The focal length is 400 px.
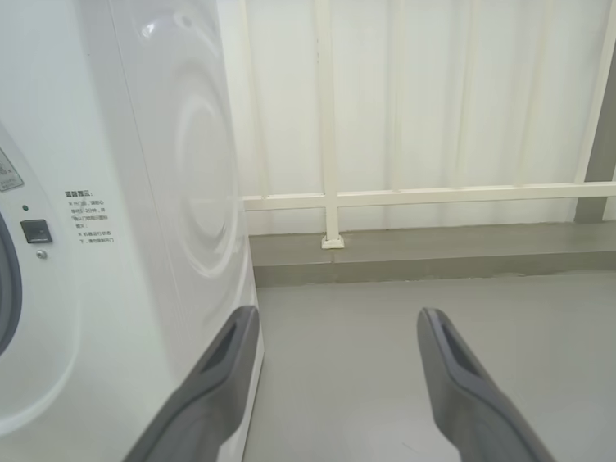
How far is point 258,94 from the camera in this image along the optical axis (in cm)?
125.3

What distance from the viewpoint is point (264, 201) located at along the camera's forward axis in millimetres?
1292

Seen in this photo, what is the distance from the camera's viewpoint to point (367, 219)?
4.658ft

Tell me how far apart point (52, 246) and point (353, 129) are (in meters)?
1.029

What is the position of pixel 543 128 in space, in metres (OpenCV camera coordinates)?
(0.698, -0.305, 1.210)

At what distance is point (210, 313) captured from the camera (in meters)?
0.520

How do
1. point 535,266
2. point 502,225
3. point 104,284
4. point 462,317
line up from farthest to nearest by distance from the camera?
1. point 502,225
2. point 535,266
3. point 462,317
4. point 104,284

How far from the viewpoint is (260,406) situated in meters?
0.753

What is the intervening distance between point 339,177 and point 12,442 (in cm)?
107.4

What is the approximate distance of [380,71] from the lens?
3.998 ft

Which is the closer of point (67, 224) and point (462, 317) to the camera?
point (67, 224)

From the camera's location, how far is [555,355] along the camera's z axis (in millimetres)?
825

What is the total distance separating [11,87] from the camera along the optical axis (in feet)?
1.022

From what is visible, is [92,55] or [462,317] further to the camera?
[462,317]

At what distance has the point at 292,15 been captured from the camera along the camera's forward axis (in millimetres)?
1182

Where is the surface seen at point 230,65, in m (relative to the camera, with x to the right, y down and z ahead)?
(-0.220, -0.463, 1.221)

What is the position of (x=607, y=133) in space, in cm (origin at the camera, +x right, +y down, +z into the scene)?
(93.4, -30.7, 125.2)

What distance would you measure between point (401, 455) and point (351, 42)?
1.071m

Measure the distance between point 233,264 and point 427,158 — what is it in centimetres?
83.6

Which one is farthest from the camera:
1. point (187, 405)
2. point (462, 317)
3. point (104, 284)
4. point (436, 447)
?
point (462, 317)

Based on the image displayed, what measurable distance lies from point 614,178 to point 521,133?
0.415m

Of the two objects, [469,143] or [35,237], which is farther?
[469,143]

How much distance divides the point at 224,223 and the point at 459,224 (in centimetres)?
102.7
